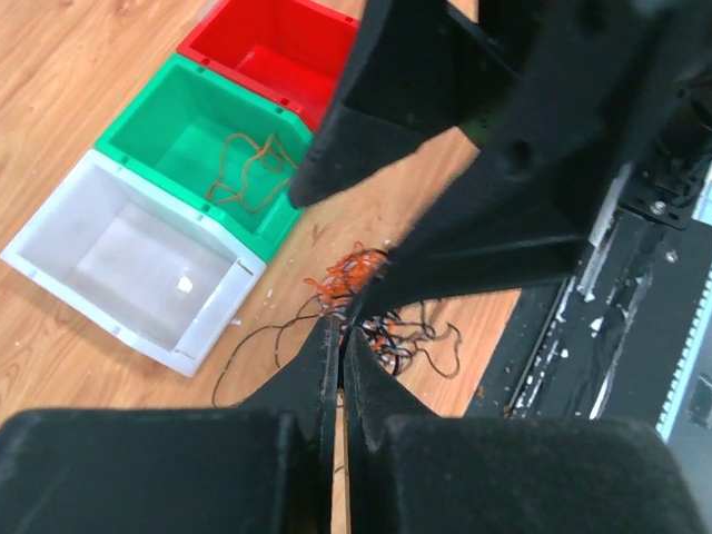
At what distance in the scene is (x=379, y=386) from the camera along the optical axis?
93 millimetres

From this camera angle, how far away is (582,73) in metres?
0.097

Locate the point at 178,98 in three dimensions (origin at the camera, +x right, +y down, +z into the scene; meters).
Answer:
(-0.177, -0.168, 0.473)

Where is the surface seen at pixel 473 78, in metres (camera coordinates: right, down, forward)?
(0.041, -0.066, 0.170)

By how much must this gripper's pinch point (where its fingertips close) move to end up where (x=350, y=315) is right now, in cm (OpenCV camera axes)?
(0.3, -0.4, 0.9)

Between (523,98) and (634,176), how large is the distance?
18.38 inches

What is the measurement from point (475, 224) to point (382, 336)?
32.1 centimetres

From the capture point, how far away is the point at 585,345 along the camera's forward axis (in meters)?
0.454

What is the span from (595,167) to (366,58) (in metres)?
0.081

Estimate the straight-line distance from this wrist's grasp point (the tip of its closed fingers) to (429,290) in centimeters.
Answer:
3.5

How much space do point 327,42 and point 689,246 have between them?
0.420m

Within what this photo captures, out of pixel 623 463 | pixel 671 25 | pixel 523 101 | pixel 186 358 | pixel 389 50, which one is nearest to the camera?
pixel 623 463

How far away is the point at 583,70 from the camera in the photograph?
9.7cm

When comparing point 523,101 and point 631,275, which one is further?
point 631,275

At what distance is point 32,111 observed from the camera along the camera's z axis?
1.699ft

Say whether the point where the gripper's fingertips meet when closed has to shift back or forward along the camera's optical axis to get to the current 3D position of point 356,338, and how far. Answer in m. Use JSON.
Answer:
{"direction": "back", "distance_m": 0.022}

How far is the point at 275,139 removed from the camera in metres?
0.469

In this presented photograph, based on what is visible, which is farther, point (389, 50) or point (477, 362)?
point (477, 362)

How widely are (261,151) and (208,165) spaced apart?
57 mm

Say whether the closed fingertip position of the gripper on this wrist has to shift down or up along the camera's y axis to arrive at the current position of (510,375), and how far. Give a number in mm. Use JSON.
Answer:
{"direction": "down", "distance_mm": 81}

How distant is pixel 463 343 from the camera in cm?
45.2

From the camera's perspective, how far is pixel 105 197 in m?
0.448

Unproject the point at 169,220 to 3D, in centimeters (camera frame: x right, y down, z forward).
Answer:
(-17.8, -4.4, 45.3)

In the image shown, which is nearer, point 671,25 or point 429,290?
point 671,25

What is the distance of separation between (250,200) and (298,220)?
5.3 cm

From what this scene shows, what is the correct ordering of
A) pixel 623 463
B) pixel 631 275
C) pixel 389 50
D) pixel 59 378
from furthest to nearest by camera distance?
pixel 631 275 > pixel 59 378 > pixel 389 50 > pixel 623 463

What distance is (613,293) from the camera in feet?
1.540
